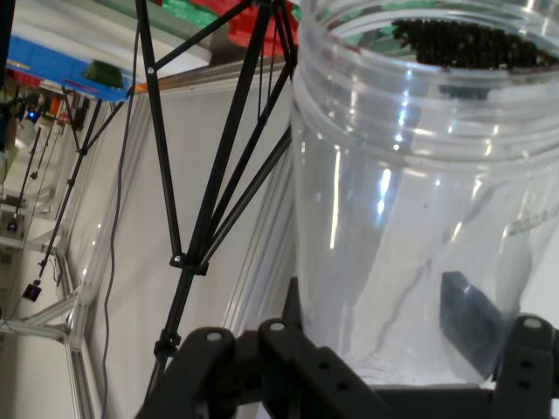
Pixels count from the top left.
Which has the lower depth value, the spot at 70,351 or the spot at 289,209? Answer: the spot at 289,209
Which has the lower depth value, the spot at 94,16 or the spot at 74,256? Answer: the spot at 94,16
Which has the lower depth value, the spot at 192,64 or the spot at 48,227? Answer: the spot at 192,64
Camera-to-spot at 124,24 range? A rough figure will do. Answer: around 1.2 meters
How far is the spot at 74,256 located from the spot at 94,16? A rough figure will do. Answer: around 3.2 meters
